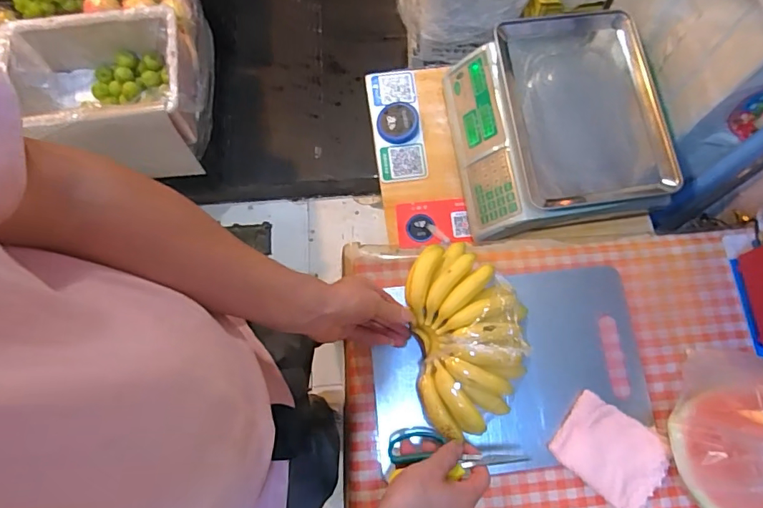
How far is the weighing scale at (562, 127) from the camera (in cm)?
78.8
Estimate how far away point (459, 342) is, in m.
0.536
